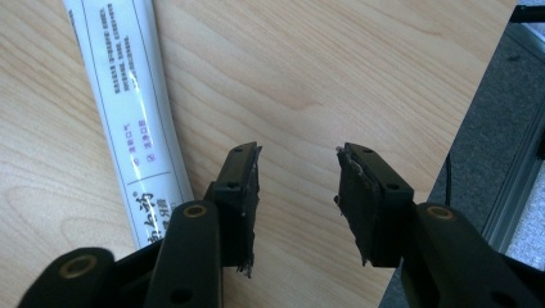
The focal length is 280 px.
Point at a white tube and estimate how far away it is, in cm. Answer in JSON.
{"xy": [112, 23], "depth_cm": 14.1}
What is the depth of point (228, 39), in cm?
16.7
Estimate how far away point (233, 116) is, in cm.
16.1
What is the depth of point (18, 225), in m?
0.134
